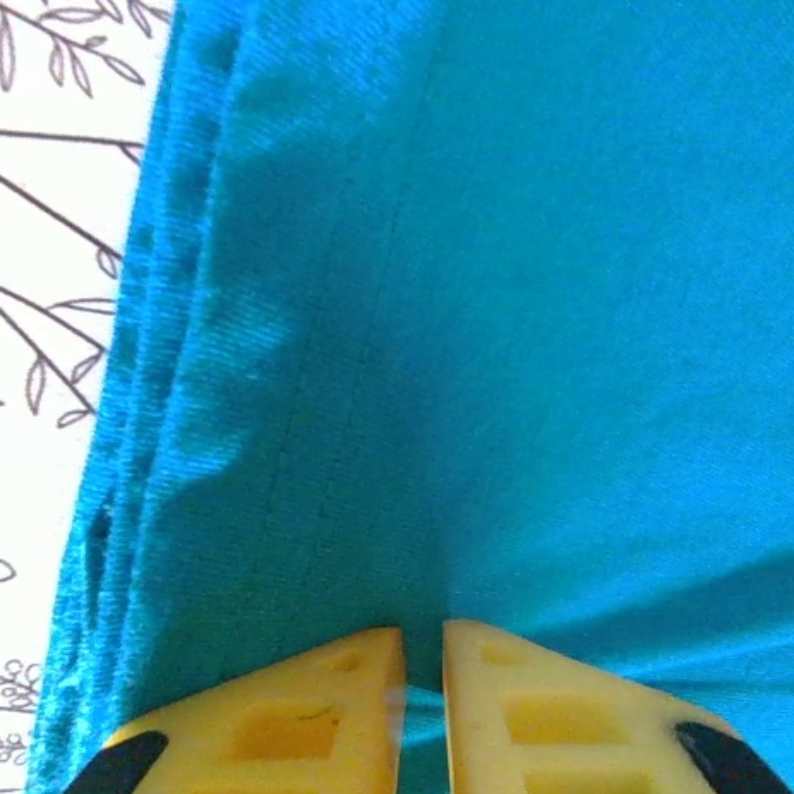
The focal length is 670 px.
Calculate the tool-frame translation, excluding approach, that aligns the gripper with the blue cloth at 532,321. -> 14 millimetres right and 45 millimetres up
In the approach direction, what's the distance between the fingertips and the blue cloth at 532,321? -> 11 millimetres
